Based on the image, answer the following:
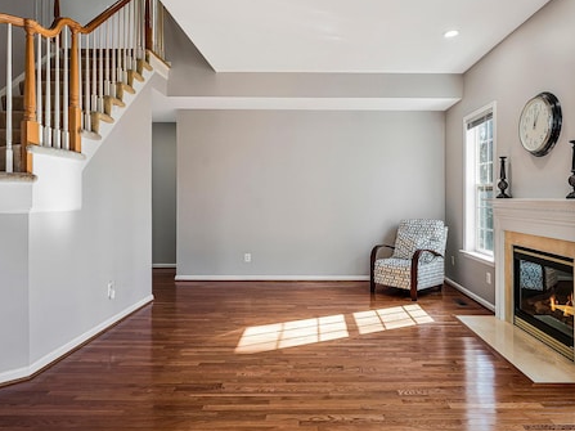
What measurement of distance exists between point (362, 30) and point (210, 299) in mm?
3363

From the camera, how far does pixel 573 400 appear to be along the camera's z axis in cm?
234

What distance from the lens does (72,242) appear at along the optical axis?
133 inches

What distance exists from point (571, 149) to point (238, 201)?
4115 mm

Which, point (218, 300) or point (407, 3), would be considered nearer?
point (407, 3)

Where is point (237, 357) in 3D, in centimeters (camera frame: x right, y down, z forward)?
(-36, 105, 315)

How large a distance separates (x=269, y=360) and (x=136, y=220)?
88.4 inches

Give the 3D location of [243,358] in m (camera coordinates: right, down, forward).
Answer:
(-0.31, 1.05, 3.13)

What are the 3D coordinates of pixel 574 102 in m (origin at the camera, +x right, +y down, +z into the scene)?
(2.09, -0.82, 2.79)

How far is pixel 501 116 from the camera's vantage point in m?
3.95

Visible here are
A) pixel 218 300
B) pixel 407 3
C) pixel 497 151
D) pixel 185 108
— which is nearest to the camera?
pixel 407 3

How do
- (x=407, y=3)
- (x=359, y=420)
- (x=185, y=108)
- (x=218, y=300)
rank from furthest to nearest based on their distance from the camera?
(x=185, y=108) > (x=218, y=300) > (x=407, y=3) > (x=359, y=420)

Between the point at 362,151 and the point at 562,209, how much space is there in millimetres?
3212

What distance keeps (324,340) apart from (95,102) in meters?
2.82

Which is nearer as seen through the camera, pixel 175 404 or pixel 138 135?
pixel 175 404

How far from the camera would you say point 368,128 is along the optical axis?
570 centimetres

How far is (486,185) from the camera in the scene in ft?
15.0

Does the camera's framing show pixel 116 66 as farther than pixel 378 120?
No

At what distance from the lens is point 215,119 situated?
229 inches

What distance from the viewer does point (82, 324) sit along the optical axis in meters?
3.55

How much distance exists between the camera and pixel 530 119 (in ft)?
10.9

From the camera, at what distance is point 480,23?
136 inches

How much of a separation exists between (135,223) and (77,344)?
1.37 meters
